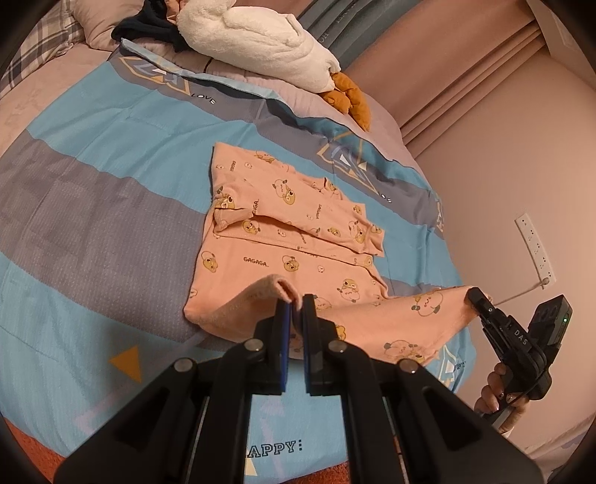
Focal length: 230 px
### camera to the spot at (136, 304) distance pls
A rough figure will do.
Approximately 18 cm.

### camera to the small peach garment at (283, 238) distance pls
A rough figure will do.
Approximately 33 cm.

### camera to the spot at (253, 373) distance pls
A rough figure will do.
Approximately 7 cm.

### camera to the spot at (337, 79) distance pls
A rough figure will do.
Approximately 63 cm.

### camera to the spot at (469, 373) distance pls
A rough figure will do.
Approximately 51 cm.

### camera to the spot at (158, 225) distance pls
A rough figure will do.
Approximately 23 cm.

